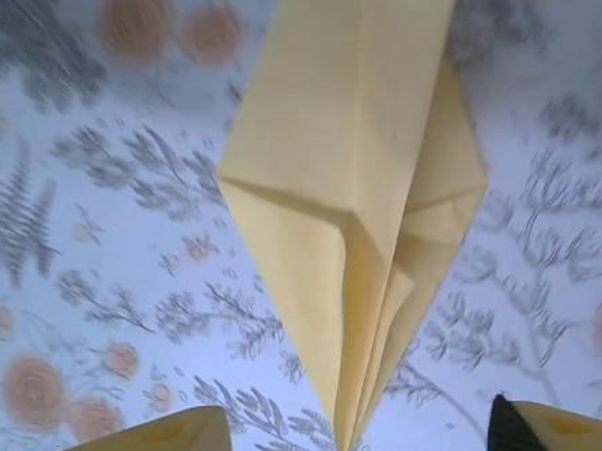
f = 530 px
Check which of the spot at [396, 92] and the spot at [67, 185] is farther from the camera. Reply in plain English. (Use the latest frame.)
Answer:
The spot at [67, 185], I'd say.
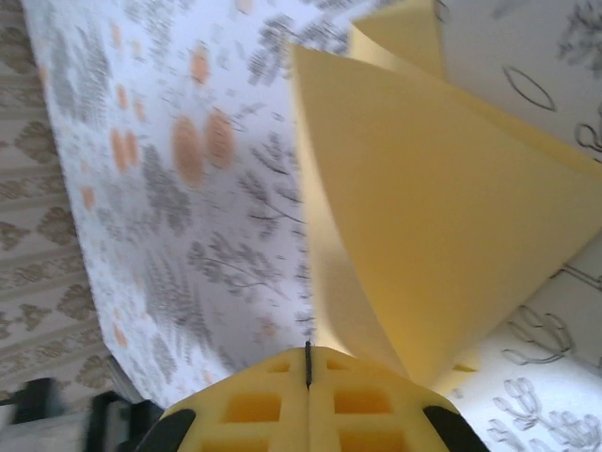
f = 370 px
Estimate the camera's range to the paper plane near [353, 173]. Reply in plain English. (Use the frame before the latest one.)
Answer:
Roughly 216 mm from the viewpoint.
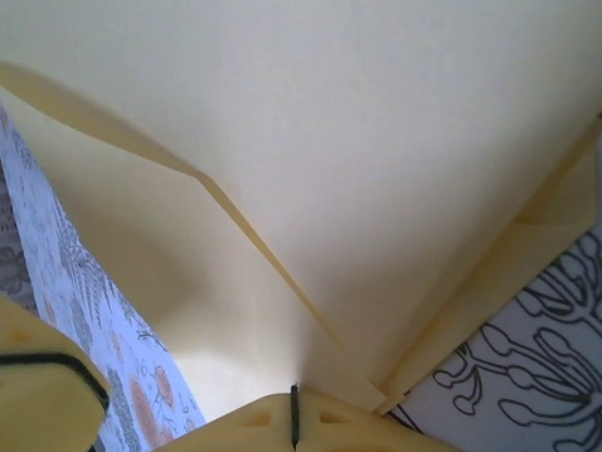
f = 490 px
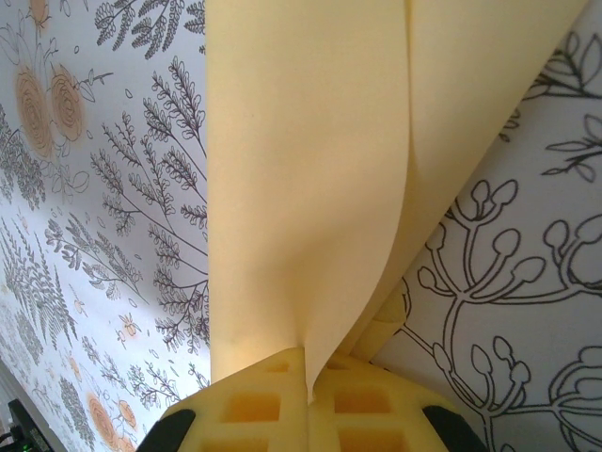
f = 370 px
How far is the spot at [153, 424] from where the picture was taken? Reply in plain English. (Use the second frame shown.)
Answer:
Somewhere near 183 mm.
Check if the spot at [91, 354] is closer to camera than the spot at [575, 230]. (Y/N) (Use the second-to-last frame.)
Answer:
N.
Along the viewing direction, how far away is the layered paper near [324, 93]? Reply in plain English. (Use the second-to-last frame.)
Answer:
63 mm.
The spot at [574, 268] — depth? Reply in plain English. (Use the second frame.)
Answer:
Depth: 79 mm.
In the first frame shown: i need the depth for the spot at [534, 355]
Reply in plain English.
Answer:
Somewhere near 204 mm.
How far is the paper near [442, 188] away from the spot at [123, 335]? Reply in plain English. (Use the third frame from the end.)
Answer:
528 mm
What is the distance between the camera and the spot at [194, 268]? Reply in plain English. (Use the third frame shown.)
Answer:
97 mm or so.
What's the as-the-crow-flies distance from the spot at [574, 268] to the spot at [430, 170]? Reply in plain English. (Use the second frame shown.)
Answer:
It comes to 38 mm.
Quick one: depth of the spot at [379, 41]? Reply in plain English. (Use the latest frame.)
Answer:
Somewhere near 57 mm.
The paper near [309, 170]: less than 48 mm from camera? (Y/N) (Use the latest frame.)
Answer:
N.
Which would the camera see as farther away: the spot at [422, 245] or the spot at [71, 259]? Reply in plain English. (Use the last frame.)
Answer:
Looks like the spot at [71, 259].
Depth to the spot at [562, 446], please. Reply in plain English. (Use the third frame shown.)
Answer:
55 mm from the camera.
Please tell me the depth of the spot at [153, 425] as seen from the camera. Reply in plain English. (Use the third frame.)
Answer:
The spot at [153, 425] sits about 227 mm away.
